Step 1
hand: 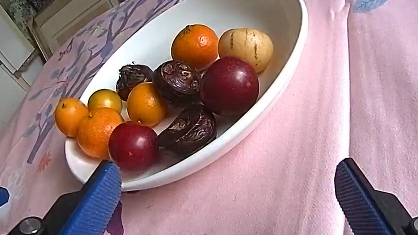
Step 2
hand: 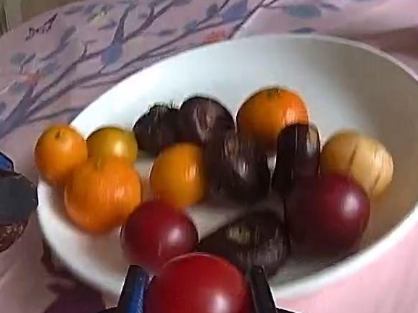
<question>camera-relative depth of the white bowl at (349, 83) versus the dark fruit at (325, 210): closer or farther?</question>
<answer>Farther</answer>
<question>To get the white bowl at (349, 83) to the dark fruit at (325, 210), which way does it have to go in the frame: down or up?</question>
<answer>Down</answer>
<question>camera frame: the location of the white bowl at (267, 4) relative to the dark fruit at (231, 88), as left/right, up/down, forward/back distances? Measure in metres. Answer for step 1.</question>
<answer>Right: 0.035 metres / up: 0.078 metres / forward: 0.095 metres</answer>
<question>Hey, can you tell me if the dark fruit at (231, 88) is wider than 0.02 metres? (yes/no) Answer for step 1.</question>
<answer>Yes</answer>
